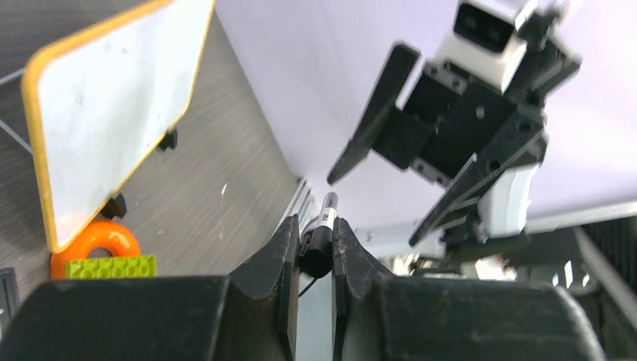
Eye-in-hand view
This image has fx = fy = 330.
Query: Distance to the spot at pixel x=149, y=57 exceeds distance to the spot at pixel x=439, y=70 by how much? Use cm. A rough figure will do. Digits only.
Result: 5
Query: Please give distance of the spot at pixel x=439, y=70 from the spot at pixel x=377, y=50. Use cm. A rough figure will do. Digits only.
Result: 52
Query: Distance of the spot at pixel x=351, y=119 from camera < 200 centimeters?
Result: Yes.
Query: Estimate the true distance between the spot at pixel x=354, y=174 and the spot at pixel x=226, y=111. Use cm. A rough figure will do. Digits only.
Result: 39
Query: Tell me the distance between the camera and the spot at pixel x=226, y=111. Use cm. A rough figure will do. Digits only.
Result: 67
Query: What distance is the spot at pixel x=76, y=104 from the camera at? Use cm. A rough figure will do. Digits only.
Result: 23
Query: which one closer to camera, the spot at pixel x=354, y=174 or the spot at pixel x=377, y=50?
Result: spot at pixel x=377, y=50
